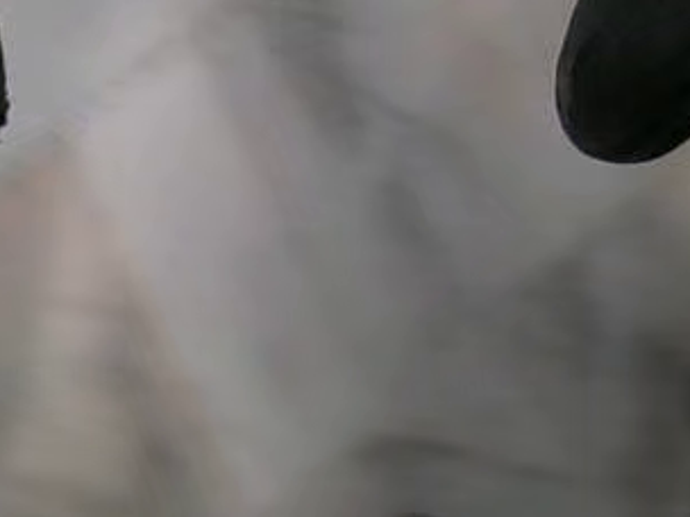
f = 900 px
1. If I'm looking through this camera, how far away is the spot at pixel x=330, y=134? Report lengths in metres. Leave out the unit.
0.618
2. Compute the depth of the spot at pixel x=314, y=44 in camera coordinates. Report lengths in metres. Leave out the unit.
0.609
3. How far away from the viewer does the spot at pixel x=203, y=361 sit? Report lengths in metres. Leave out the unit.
0.632
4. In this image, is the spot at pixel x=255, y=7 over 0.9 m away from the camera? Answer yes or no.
No.
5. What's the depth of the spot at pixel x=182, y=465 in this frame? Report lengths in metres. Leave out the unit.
0.647
